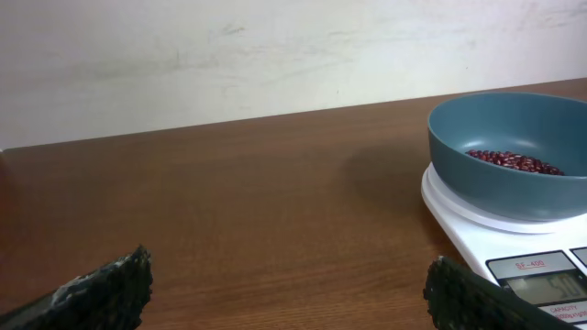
The left/right gap between the gripper fingers and the white scale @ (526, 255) measures 19.8 centimeters right.
The distance between the lens and the white scale is 25.0 centimeters.
Counting only the direction the gripper points, the bowl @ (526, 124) is ahead of the jaw tips by 24.9 centimeters.
Relative to my fingers, the bowl is on my right.
